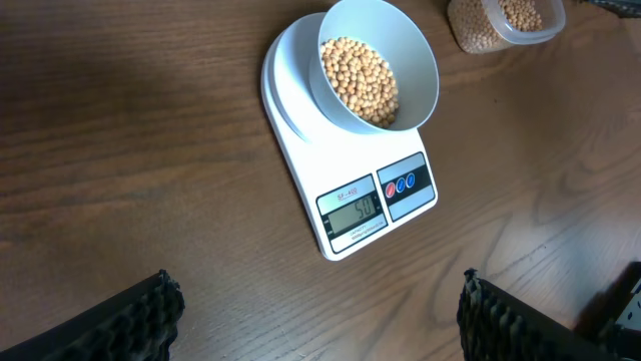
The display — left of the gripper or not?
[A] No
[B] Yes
[A]
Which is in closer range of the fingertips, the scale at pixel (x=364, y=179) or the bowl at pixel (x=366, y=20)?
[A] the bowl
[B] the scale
[B]
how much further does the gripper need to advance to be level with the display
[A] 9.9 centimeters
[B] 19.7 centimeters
[B]
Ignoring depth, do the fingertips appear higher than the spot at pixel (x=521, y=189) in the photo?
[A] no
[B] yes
[A]
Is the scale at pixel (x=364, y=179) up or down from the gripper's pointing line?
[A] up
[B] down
[B]
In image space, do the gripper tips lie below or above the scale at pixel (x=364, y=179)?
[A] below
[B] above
[A]
